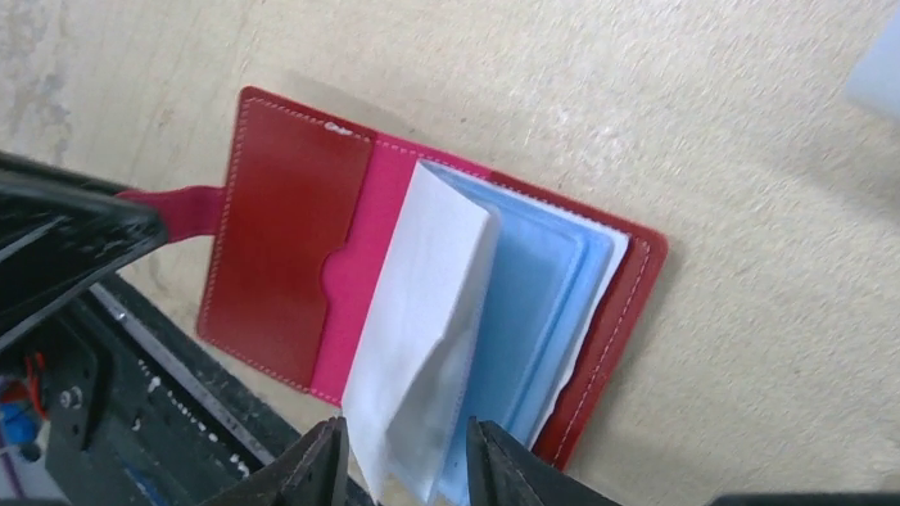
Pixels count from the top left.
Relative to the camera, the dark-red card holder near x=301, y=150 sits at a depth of 19.1 cm.
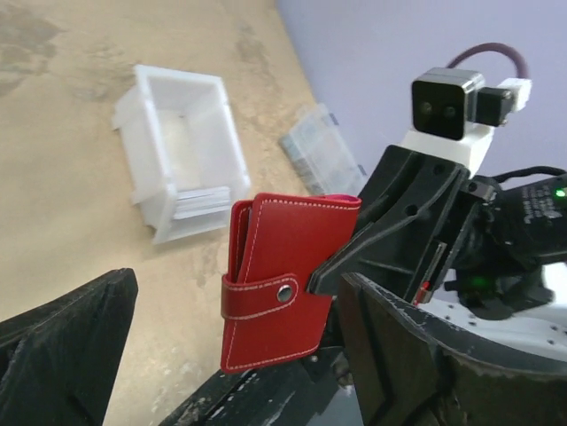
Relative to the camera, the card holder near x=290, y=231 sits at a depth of 19.6 cm.
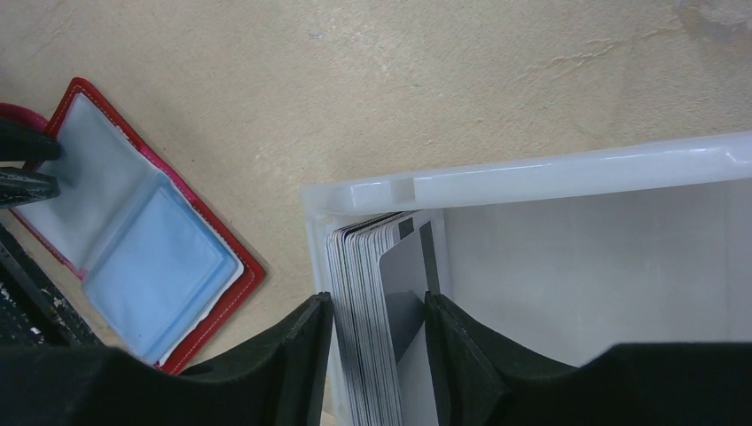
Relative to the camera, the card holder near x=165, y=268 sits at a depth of 21.4 cm.
